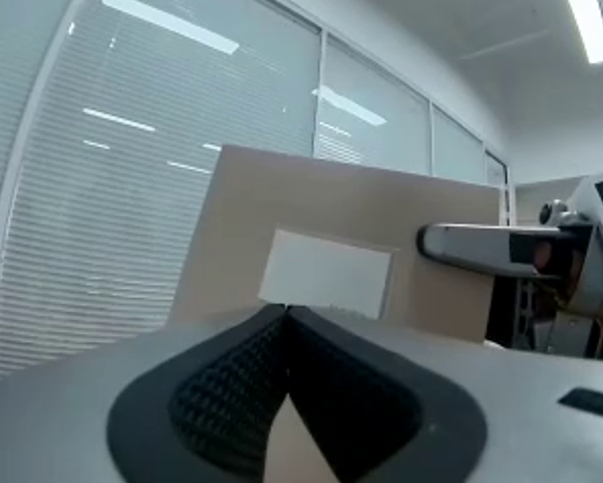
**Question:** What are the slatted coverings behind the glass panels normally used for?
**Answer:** They are blinds, normally used to block light and give privacy.

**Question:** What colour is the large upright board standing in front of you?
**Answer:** Light brown or beige

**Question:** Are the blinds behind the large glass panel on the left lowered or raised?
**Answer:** The blinds are lowered, covering the glass.

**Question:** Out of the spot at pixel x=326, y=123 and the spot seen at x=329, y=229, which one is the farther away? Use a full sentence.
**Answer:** Checking the spot at pixel x=326, y=123 against the spot seen at x=329, y=229, the farther from the camera turns out to be the spot at pixel x=326, y=123.

